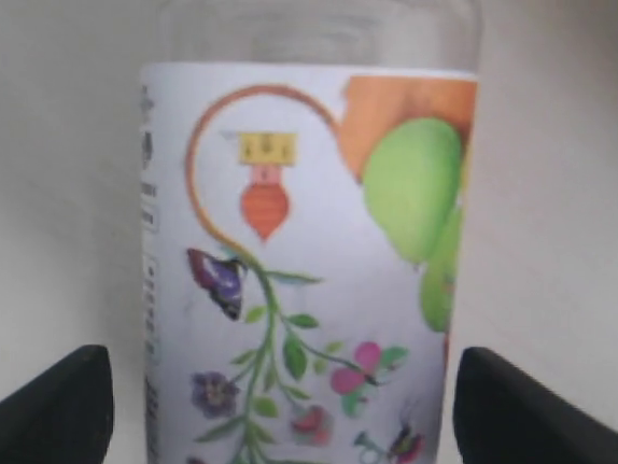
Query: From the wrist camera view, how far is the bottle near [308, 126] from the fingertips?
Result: 6.5 cm, roughly.
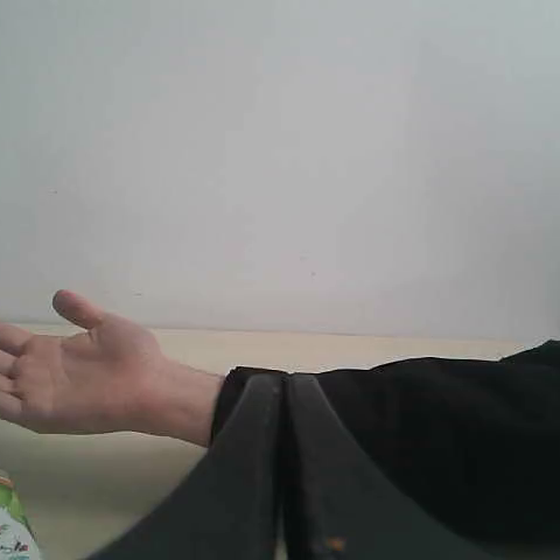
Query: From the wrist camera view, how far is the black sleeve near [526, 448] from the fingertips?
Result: 23.4 cm, roughly.
